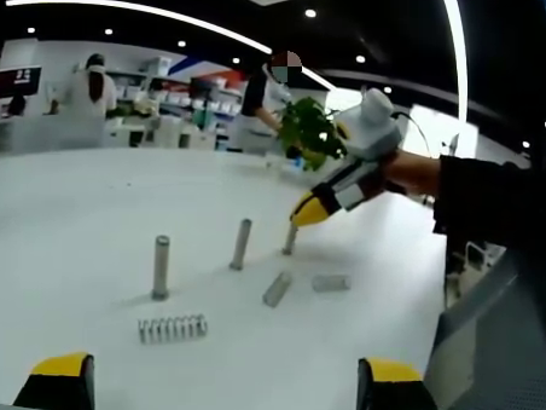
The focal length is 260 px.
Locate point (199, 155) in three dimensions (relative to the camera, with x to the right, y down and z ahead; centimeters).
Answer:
(-31.8, -22.6, 109.5)

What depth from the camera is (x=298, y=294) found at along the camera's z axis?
262 mm

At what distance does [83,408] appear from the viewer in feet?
0.147

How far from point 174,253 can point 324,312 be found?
0.594 ft

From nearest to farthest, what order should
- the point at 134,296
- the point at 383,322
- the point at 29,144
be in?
the point at 134,296 < the point at 383,322 < the point at 29,144

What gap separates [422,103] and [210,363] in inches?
217.68

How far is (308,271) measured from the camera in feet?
1.042

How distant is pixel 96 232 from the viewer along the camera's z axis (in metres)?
0.271

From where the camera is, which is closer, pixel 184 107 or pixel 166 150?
pixel 166 150

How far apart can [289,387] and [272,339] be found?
0.049 m

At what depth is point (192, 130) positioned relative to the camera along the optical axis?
3122 mm

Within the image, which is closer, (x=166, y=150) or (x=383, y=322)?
(x=383, y=322)

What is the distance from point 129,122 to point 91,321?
3230 mm

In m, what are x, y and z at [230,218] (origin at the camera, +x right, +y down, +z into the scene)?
(-0.073, 0.022, 0.431)

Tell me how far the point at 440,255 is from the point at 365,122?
490mm

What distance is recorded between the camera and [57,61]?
100.27 inches

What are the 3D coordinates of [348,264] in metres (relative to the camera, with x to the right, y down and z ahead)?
(0.116, 0.086, 0.370)

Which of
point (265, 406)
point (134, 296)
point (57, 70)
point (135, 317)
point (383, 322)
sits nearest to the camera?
point (265, 406)

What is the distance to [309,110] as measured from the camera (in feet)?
2.912

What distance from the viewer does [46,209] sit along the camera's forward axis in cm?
28.7

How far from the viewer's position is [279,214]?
1.703ft

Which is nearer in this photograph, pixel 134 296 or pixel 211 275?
pixel 134 296

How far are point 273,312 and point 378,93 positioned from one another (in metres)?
0.272
